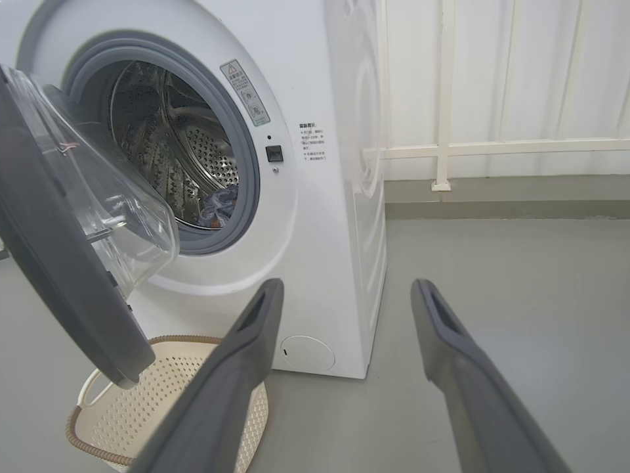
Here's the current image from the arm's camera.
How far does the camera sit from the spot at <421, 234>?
108.3 cm.
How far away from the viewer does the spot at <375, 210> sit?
66.2 cm.
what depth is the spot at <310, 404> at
59.5 cm.
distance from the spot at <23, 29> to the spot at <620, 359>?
107.7 cm.
